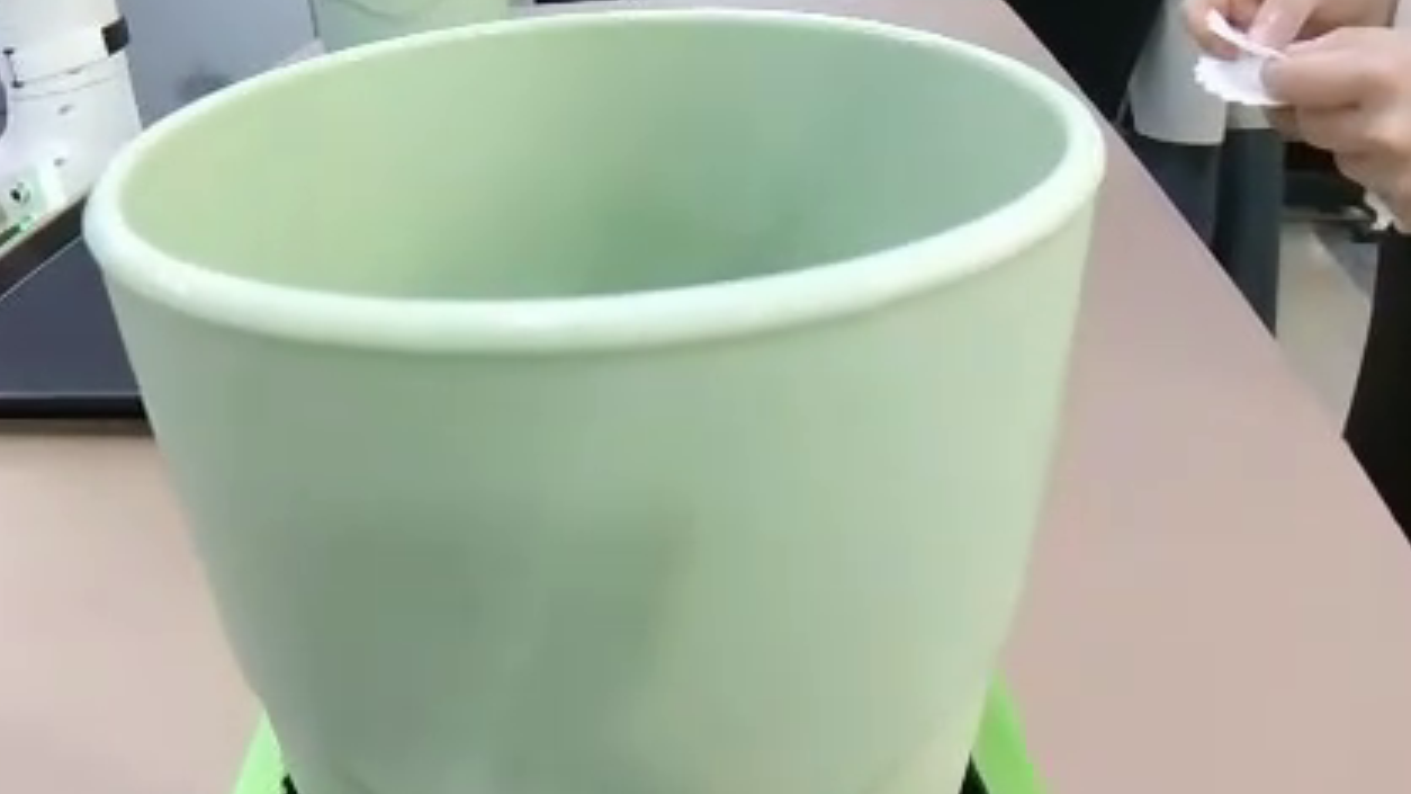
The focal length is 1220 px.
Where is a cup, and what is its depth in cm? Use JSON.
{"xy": [599, 359], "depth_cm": 6.2}
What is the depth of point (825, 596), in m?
0.073
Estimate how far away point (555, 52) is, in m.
0.124
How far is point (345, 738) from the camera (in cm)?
8.4
